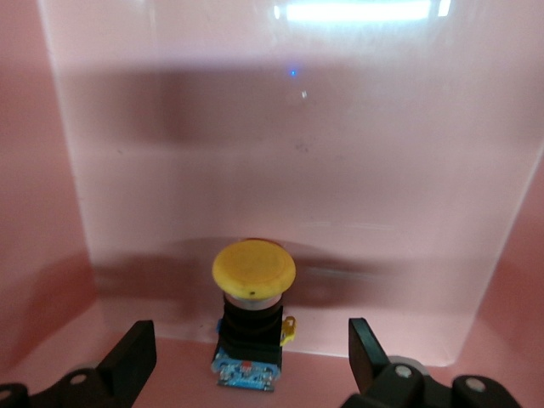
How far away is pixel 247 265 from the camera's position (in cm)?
15.7

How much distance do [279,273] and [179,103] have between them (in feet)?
0.298

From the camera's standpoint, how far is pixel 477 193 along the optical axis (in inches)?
6.04

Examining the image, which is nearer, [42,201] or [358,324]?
[358,324]

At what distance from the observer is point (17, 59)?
14.2 centimetres

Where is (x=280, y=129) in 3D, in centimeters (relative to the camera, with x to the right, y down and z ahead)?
(0.3, -3.5, 15.1)

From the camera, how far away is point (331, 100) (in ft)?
0.470

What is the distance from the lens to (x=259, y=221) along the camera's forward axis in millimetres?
171

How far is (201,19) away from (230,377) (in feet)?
0.579

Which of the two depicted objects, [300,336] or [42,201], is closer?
[42,201]

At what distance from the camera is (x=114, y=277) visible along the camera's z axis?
0.642 feet

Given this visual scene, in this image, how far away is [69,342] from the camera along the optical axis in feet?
0.651

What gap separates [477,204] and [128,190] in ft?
0.568

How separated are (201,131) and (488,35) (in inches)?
4.93

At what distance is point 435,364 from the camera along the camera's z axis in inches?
7.81

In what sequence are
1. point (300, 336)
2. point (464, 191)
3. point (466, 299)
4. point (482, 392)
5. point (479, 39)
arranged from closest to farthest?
point (482, 392) < point (479, 39) < point (464, 191) < point (466, 299) < point (300, 336)

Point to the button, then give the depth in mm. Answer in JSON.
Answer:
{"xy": [252, 315], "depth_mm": 158}

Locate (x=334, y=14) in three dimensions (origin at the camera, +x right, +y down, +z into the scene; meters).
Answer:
(0.024, -0.076, 0.130)
